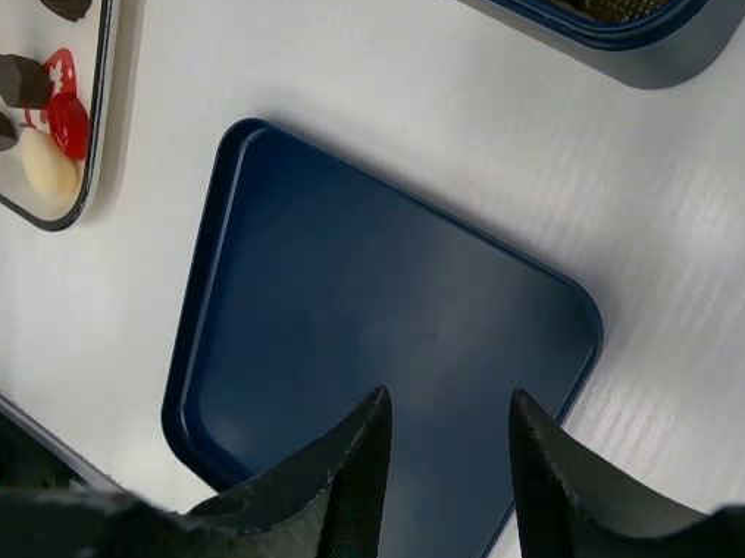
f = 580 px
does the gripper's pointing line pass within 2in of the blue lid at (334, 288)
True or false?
false

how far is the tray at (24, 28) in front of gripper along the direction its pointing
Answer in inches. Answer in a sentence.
Along where the gripper points, the separation between its tips and the tray at (24, 28) is 9.4in.

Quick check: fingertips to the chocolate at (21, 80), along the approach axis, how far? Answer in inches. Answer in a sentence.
Measured along the approach axis, the fingertips are short of the chocolate at (21, 80) by 8.0in.

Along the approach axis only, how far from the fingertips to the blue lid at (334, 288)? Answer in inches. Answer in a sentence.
The approach-axis offset between the TCP and the blue lid at (334, 288) is 3.7in.

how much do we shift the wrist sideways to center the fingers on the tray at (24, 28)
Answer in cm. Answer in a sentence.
Lining my fingers up with the tray at (24, 28) takes a sideways move of 23.1cm to the left.

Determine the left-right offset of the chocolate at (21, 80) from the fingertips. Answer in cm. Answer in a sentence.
To line the gripper up with the chocolate at (21, 80), it needs to move 22.2cm to the left.

